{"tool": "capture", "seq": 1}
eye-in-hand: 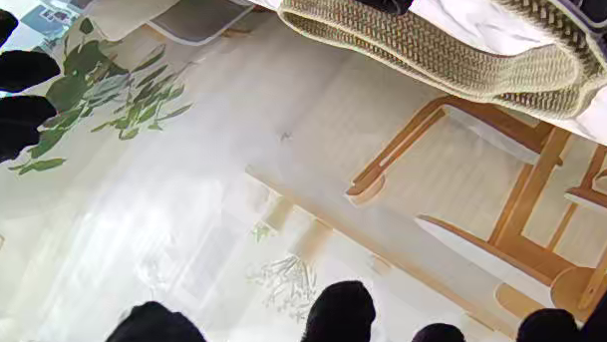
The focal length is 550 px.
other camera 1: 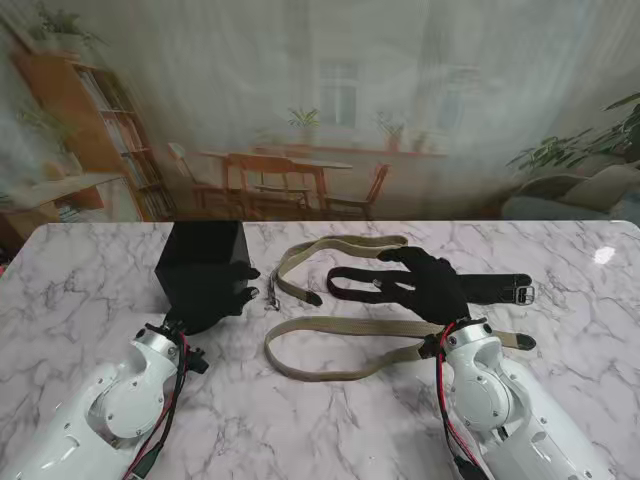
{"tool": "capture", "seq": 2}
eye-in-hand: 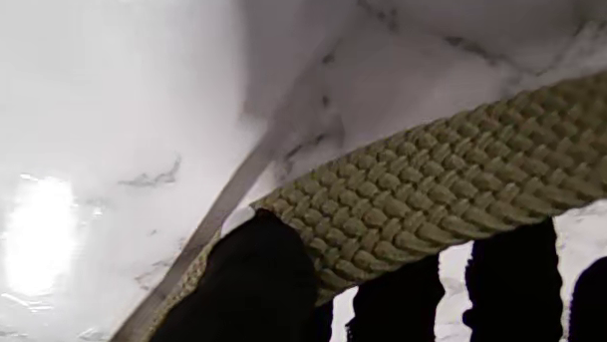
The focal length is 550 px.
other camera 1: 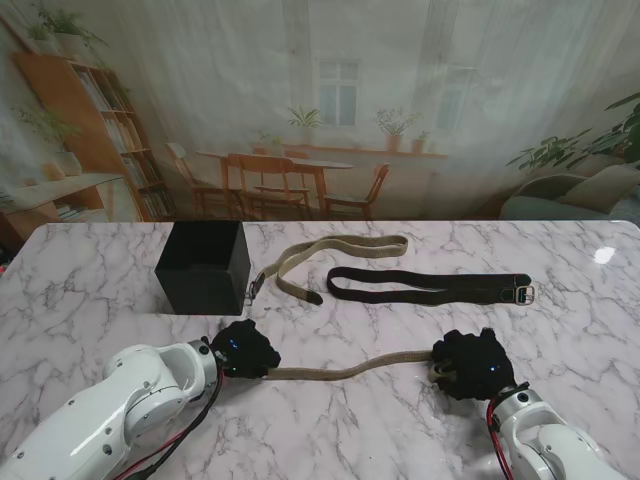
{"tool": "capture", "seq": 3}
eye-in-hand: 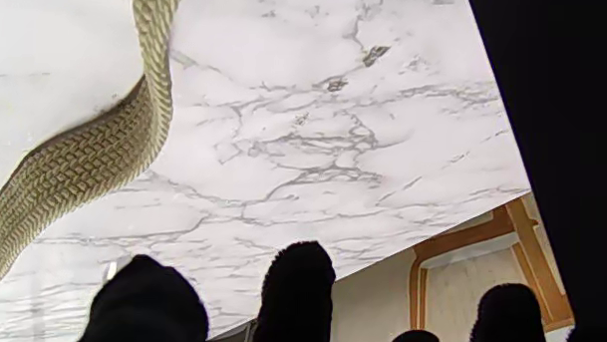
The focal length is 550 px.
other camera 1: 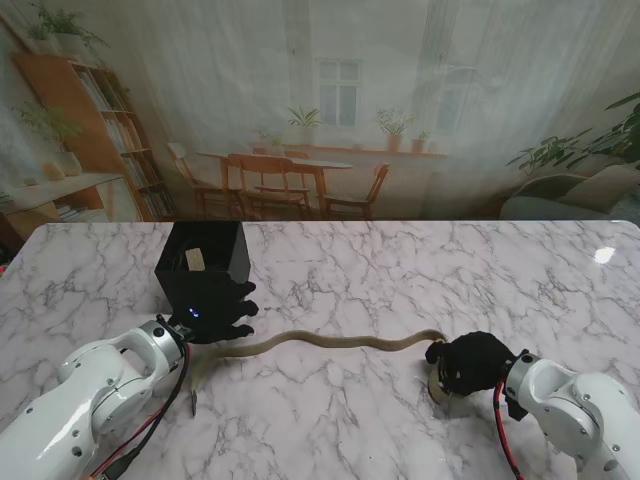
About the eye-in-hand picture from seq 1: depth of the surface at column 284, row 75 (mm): 737
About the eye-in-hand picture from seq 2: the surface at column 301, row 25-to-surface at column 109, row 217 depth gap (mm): 42
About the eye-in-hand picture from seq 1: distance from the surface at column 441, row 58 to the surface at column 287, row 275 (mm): 313
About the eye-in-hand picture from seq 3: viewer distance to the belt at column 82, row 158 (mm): 258
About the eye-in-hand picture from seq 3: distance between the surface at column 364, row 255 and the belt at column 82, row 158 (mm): 341
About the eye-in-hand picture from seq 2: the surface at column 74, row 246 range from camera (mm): 161
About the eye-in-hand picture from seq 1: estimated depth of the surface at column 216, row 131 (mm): 753
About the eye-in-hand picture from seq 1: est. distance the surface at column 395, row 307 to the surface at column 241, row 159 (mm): 278
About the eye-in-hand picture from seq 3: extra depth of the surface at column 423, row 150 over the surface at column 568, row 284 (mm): 195
